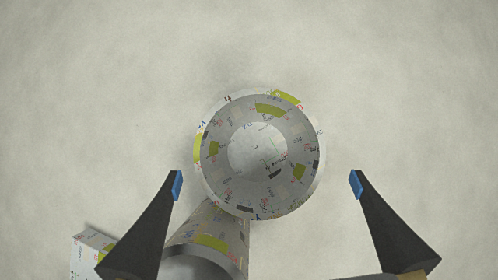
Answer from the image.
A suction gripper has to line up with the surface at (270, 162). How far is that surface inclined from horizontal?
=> about 0 deg
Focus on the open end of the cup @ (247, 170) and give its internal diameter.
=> about 7.9cm
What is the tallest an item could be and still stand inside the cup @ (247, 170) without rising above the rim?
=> about 6.8cm
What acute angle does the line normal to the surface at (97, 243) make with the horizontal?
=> about 0 deg
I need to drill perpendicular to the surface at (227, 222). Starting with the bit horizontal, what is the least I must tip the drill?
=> about 0 deg
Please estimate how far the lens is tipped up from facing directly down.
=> about 2 deg
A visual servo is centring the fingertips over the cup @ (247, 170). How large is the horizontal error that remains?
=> about 1.1cm
